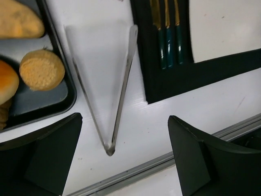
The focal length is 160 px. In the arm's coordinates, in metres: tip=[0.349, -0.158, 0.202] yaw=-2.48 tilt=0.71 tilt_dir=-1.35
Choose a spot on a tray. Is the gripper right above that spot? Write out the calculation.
Tray: pixel (71, 96)
Spot straight below the gripper: (95, 85)
Gap right in the picture ≈ -0.047 m
Gap up in the picture ≈ -0.015 m
Picture right, in the arm's axes = (cos(yaw), sin(yaw)) = (cos(-2.48), sin(-2.48)) = (-0.789, -0.614)
Picture up, in the arm's axes = (-sin(yaw), cos(yaw)) = (0.614, -0.789)
Move = gap right × picture right + gap up × picture up = -0.047 × (-0.789, -0.614) + (-0.015) × (0.614, -0.789) = (0.028, 0.041) m
Target = tip + move = (0.349, -0.158) + (0.028, 0.041) = (0.377, -0.117) m
Length of the move = √(0.028² + 0.041²) = 0.050 m
Lined up (within 0.02 m)? 0.050 ≥ 0.02, so no
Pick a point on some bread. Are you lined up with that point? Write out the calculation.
Bread: pixel (41, 69)
Spot straight below the gripper: (95, 85)
Gap right in the picture ≈ -0.087 m
Gap up in the picture ≈ 0.035 m
Picture right, in the arm's axes = (cos(yaw), sin(yaw)) = (cos(-2.48), sin(-2.48)) = (-0.789, -0.614)
Picture up, in the arm's axes = (-sin(yaw), cos(yaw)) = (0.614, -0.789)
Move = gap right × picture right + gap up × picture up = -0.087 × (-0.789, -0.614) + 0.035 × (0.614, -0.789) = (0.090, 0.026) m
Target = tip + move = (0.349, -0.158) + (0.090, 0.026) = (0.439, -0.132) m
Length of the move = √(0.090² + 0.026²) = 0.094 m
Lined up (within 0.02 m)? 0.094 ≥ 0.02, so no
